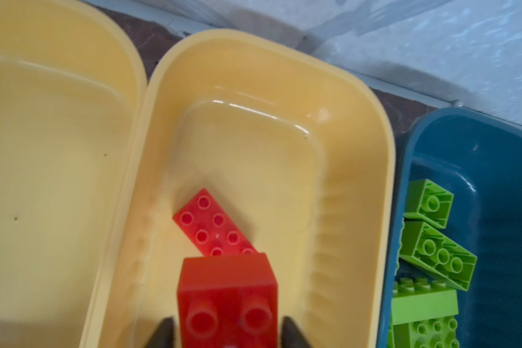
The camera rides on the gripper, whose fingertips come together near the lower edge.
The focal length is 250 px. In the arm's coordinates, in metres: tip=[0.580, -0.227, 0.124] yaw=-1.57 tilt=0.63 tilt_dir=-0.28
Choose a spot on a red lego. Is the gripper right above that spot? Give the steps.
Red lego: at (226, 290)
Going straight down, the gripper lands at: (224, 334)
Gap right in the image ≈ -0.003 m
Gap up in the image ≈ 0.020 m
Image right, in the arm's axes = (cos(yaw), sin(yaw)) = (cos(-1.57), sin(-1.57)) = (0.001, -1.000)
Image up, in the arm's axes = (-sin(yaw), cos(yaw)) = (1.000, 0.001)
Move = gap right × image right + gap up × image up = -0.003 × (0.001, -1.000) + 0.020 × (1.000, 0.001) = (0.020, 0.003) m
Goal = tip + move = (0.580, -0.227) + (0.020, 0.003) = (0.600, -0.224) m
Length of the move = √(0.020² + 0.003²) = 0.02022 m
Lined up (within 0.02 m)? 0.02022 ≥ 0.02, so no
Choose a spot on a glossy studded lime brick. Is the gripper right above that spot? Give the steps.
Glossy studded lime brick: at (429, 249)
Going straight down, the gripper lands at: (224, 334)
Gap right in the image ≈ 0.202 m
Gap up in the image ≈ 0.020 m
Image right, in the arm's axes = (cos(yaw), sin(yaw)) = (cos(-1.57), sin(-1.57)) = (0.001, -1.000)
Image up, in the arm's axes = (-sin(yaw), cos(yaw)) = (1.000, 0.001)
Move = gap right × image right + gap up × image up = 0.202 × (0.001, -1.000) + 0.020 × (1.000, 0.001) = (0.020, -0.202) m
Goal = tip + move = (0.580, -0.227) + (0.020, -0.202) = (0.600, -0.429) m
Length of the move = √(0.020² + (-0.202)²) = 0.203 m
Lined up (within 0.02 m)? 0.203 ≥ 0.02, so no
